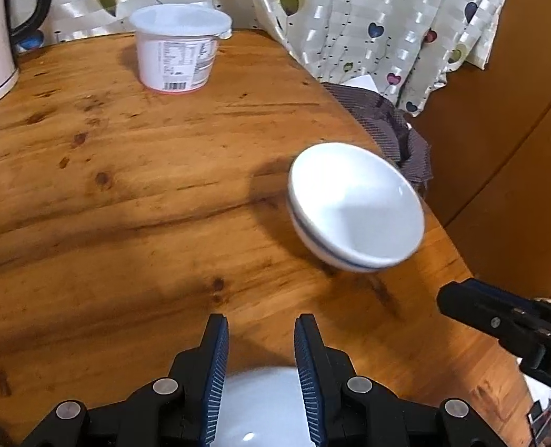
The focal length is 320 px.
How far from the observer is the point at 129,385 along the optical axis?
16.7 centimetres

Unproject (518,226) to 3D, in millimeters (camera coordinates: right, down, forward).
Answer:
(709, -3, 747)

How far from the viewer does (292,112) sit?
0.385 m

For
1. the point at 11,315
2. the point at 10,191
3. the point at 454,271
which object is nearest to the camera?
the point at 11,315

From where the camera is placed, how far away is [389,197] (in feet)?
0.872

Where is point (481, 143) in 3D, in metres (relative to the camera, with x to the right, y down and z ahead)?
(0.605, -0.240, 0.789)

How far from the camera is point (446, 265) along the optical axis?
11.95 inches

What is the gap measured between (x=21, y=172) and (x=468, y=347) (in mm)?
451

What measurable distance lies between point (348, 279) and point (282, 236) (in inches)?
2.57

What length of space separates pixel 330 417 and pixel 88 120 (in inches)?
13.59

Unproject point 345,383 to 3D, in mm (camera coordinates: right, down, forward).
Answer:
(19, 42, 77)

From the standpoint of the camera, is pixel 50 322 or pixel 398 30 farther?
pixel 398 30

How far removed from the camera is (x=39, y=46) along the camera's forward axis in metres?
0.365

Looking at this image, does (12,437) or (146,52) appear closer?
(12,437)

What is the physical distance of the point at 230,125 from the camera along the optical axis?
338mm

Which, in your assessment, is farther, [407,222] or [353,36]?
[353,36]

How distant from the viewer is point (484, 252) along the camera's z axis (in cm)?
86.9

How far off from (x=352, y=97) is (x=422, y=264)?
0.549 metres

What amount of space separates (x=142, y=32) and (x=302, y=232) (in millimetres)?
270

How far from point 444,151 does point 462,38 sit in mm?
366

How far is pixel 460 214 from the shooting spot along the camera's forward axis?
3.012ft

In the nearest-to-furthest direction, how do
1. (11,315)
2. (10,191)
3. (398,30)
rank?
1. (11,315)
2. (10,191)
3. (398,30)

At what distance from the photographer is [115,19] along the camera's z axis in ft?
1.397
